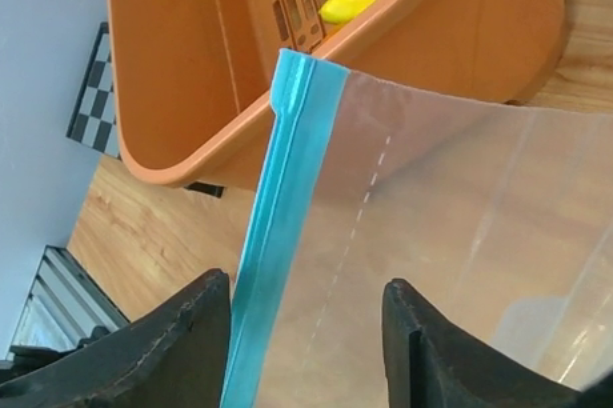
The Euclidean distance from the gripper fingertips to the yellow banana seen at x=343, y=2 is twelve inches.
